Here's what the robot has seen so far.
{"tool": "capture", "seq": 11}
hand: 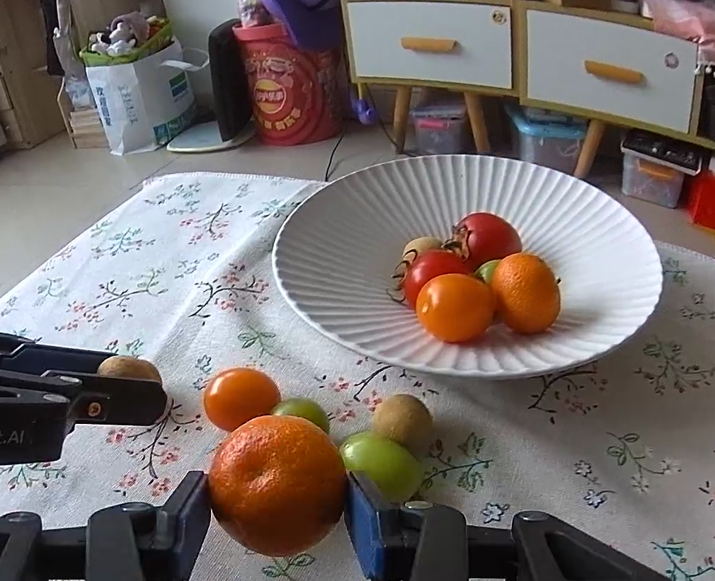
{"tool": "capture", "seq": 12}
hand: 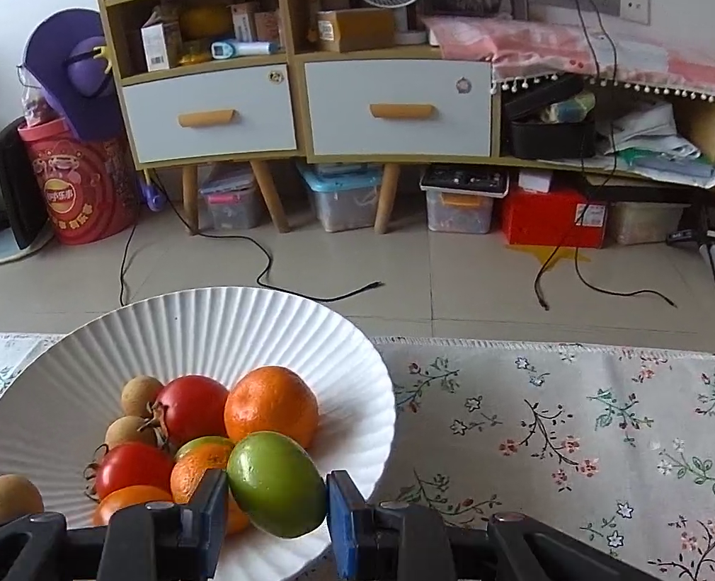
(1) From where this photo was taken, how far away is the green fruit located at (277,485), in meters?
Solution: Approximately 0.121 m
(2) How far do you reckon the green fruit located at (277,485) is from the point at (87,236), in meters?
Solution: Approximately 1.285 m
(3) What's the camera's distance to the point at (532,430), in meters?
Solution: Approximately 0.262 m
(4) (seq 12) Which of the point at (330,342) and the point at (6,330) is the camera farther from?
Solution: The point at (6,330)
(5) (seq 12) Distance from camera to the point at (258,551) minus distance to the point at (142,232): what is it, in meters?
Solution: Approximately -1.052 m
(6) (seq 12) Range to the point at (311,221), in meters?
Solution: Approximately 1.213 m
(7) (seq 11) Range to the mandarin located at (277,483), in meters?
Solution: Approximately 0.116 m
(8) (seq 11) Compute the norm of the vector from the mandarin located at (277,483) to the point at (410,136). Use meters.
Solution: Approximately 1.218 m
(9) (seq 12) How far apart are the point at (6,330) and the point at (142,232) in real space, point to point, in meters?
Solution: Approximately 0.421 m
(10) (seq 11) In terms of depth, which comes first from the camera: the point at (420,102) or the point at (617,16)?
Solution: The point at (617,16)
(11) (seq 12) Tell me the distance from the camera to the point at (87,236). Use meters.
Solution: Approximately 1.207 m
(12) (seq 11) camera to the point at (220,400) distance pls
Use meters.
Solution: Approximately 0.222 m
